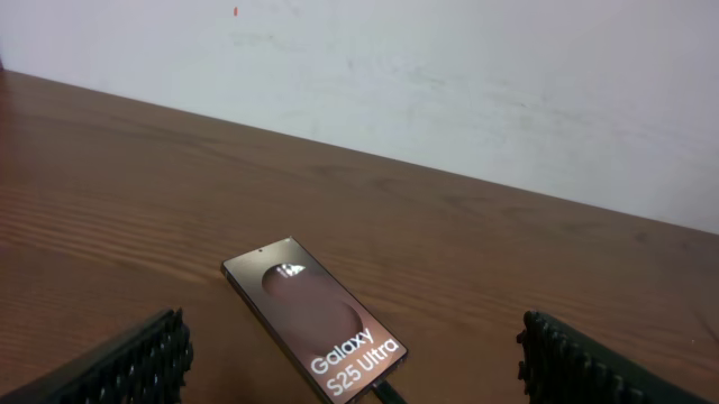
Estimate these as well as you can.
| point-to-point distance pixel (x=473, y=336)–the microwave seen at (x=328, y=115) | Not in the image. |
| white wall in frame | Yes. |
